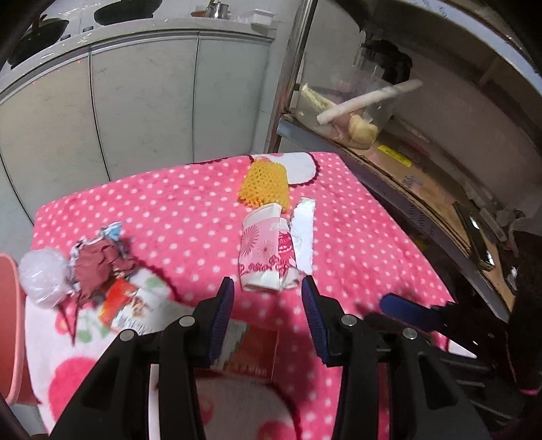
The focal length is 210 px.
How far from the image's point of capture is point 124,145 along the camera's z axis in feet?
1.909

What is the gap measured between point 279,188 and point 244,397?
22.8cm

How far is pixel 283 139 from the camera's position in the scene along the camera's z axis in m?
0.488

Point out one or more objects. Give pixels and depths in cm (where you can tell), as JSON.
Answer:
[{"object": "crumpled clear plastic ball", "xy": [44, 276]}, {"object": "red-and-white printed packet", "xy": [125, 301], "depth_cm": 12.4}, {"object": "white strip", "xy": [303, 233], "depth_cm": 22.2}, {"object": "flattened paper cup", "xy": [262, 252], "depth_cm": 17.3}, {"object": "pink polka-dot blanket", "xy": [190, 216], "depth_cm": 22.0}, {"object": "yellow knobbly mat", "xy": [266, 184], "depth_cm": 25.7}]

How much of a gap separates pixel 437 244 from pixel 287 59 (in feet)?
1.602

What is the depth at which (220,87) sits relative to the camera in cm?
71.2

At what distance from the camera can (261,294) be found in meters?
0.182

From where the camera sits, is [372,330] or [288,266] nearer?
[372,330]

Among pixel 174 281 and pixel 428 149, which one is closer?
pixel 174 281

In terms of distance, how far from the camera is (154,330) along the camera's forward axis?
0.117m

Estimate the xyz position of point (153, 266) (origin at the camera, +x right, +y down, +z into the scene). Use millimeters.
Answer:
(-110, 34, 173)

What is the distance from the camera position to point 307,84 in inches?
14.75

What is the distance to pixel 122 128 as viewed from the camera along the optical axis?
1.756 feet

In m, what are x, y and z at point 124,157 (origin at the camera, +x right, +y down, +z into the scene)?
(-0.546, -0.274, 0.614)

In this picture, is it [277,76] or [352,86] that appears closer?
[352,86]

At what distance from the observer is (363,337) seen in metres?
0.066

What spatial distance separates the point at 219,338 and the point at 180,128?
34.11 inches

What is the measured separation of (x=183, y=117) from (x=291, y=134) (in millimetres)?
529
